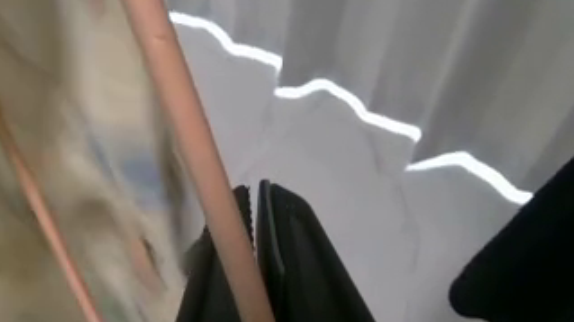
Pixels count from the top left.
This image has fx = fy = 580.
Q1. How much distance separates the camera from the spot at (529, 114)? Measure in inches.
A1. 54.3 in

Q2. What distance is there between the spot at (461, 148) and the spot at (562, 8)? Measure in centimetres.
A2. 42.4 cm

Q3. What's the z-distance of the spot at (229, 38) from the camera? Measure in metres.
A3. 1.768 m

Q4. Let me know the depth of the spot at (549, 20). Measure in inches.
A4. 48.8 in

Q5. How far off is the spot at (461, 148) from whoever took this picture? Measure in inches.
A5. 60.5 in

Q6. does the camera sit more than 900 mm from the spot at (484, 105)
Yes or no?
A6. Yes

